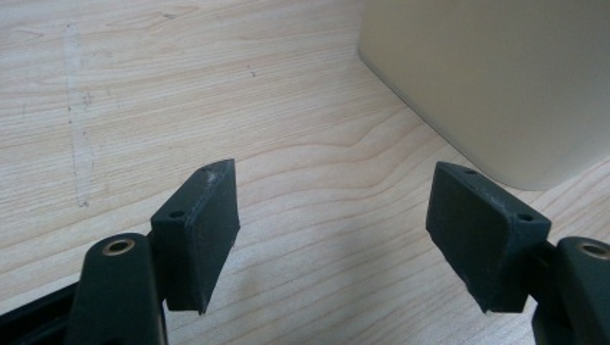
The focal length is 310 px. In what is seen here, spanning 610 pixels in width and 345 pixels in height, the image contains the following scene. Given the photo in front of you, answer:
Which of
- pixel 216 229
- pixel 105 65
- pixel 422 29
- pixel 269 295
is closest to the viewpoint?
pixel 216 229

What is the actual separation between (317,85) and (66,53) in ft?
0.504

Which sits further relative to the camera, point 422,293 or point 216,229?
point 422,293

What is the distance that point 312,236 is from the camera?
4.93 inches

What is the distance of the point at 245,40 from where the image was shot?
201mm

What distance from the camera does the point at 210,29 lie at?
0.207 m

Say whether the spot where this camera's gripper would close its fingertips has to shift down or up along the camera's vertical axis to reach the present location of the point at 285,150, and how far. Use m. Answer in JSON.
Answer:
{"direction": "up", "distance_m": 0.018}

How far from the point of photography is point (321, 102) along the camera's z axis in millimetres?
170

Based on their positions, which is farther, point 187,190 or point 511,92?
point 511,92

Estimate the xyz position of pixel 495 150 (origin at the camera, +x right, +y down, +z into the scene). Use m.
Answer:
(0.083, -0.010, 0.136)

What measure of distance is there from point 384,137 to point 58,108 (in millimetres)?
170

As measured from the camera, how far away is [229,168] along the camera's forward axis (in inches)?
3.66

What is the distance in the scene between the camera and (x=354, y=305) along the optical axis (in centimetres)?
11.1

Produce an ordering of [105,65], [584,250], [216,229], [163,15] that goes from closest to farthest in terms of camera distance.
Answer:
1. [584,250]
2. [216,229]
3. [105,65]
4. [163,15]

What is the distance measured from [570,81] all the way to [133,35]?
0.230 m

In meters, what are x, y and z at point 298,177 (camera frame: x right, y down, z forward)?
(-0.003, 0.002, 0.141)

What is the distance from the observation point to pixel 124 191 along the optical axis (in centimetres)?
13.4

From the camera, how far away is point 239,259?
11.9 cm

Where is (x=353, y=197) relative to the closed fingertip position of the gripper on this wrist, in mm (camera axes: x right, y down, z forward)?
(11, 3, 23)

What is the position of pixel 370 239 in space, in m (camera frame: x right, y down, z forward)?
(0.026, 0.027, 0.125)

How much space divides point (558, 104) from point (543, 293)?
0.252 ft

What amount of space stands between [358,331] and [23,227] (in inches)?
5.33

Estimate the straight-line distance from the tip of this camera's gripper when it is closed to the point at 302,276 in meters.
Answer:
0.033

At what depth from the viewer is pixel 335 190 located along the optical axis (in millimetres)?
138

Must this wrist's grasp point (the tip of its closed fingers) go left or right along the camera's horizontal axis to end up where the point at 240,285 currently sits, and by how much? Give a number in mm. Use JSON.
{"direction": "left", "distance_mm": 33}

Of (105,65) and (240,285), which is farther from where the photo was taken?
(105,65)

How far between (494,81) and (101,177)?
0.171m
